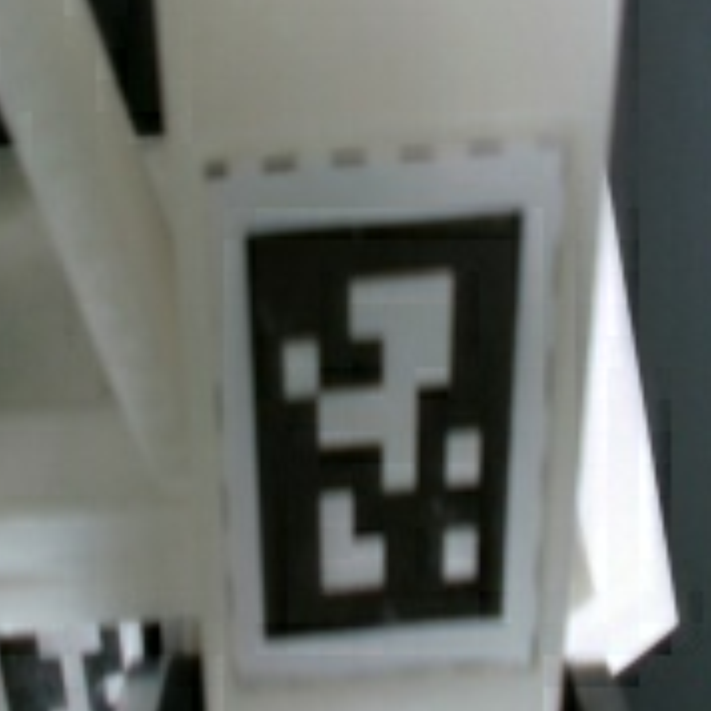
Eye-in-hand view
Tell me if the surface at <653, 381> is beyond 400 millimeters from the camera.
No.
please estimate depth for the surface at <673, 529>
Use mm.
217
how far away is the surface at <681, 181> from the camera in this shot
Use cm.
18.5
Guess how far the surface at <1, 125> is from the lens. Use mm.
157
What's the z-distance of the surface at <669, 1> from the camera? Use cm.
17.2
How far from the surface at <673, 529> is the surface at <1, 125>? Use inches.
8.5
